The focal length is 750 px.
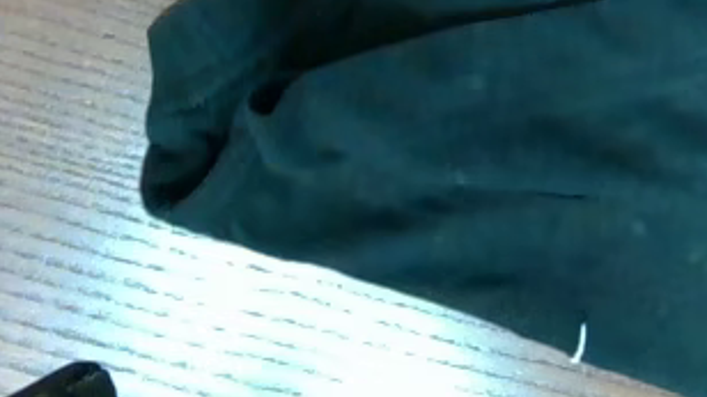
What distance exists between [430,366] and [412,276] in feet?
0.099

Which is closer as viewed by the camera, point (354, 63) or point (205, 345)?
point (354, 63)

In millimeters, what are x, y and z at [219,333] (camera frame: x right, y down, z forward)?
(-37, 38, 225)

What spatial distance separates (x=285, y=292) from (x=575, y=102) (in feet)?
0.322

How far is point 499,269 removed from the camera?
21.6cm

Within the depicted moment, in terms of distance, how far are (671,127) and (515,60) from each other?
5.1cm

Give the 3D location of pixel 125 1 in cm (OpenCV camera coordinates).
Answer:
(-5.8, -5.1, 19.8)

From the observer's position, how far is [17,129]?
0.685 ft

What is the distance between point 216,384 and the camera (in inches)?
9.06

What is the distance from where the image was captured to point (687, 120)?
7.95 inches

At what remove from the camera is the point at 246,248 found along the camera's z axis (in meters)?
0.217

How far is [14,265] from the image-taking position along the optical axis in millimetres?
220

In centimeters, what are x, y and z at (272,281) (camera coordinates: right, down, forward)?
(-2.2, 2.3, 22.0)

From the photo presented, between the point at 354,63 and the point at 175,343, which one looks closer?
the point at 354,63

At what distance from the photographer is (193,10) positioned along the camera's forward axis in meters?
0.197

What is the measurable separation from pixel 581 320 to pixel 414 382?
0.054 metres

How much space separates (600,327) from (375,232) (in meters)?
0.075

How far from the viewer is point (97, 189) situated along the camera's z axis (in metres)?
0.213

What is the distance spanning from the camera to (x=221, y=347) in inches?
8.92

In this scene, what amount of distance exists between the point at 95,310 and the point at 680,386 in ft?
0.578
